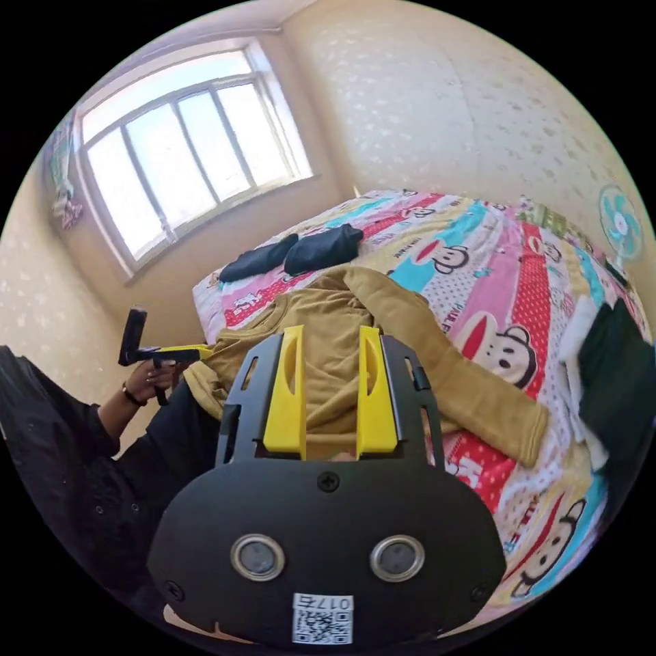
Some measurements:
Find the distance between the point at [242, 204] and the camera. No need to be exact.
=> From the viewpoint of this photo, the point at [242, 204] is 1.38m away.
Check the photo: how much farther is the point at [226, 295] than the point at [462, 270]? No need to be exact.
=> The distance from the camera to the point at [226, 295] exceeds that to the point at [462, 270] by 0.27m.
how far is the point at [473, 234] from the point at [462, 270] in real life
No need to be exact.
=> Measured in 3D, the distance from the point at [462, 270] to the point at [473, 234] is 0.37m.
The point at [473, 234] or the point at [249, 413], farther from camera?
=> Between the point at [473, 234] and the point at [249, 413], the greater distance from the camera belongs to the point at [473, 234].
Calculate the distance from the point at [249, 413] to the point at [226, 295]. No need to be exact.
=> The direct distance between the point at [249, 413] and the point at [226, 295] works out to 0.84m.
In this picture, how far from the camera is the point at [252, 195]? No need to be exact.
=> The point at [252, 195] appears at a camera distance of 1.41m.
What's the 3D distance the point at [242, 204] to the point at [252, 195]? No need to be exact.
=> The straight-line distance between the point at [242, 204] and the point at [252, 195] is 0.14m.
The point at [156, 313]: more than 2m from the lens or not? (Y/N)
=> N
